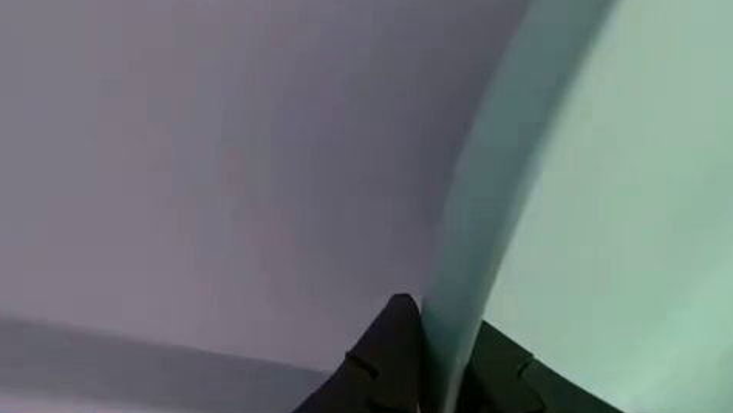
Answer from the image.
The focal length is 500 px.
spatial distance the surface at (645, 364) to the surface at (625, 214) (metres) = 0.06
lens-to-surface at (85, 398) distance (metres) = 0.17
the surface at (452, 169) observed depth (metres) = 0.19
z offset the surface at (645, 364) from the surface at (393, 324) (metres) = 0.07
camera-nearest of the surface at (721, 401) and the surface at (625, 214) = surface at (625, 214)
sensor-to-surface at (147, 22) distance (metres) = 0.14
